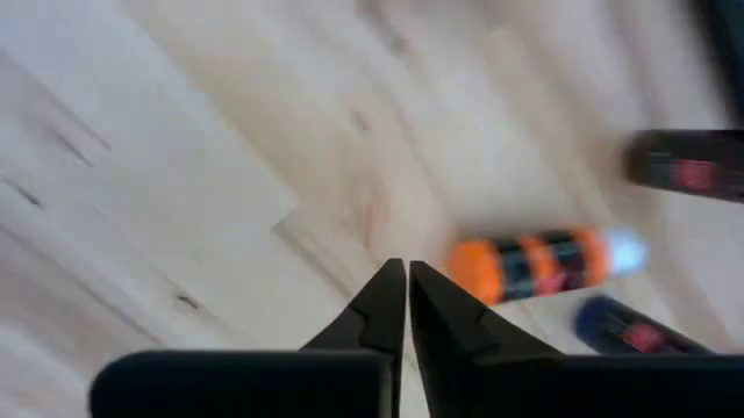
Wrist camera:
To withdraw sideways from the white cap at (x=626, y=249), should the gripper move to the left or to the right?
left

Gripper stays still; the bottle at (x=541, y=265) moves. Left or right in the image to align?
left

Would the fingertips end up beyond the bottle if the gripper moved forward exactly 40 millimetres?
No

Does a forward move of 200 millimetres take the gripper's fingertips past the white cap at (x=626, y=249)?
Yes

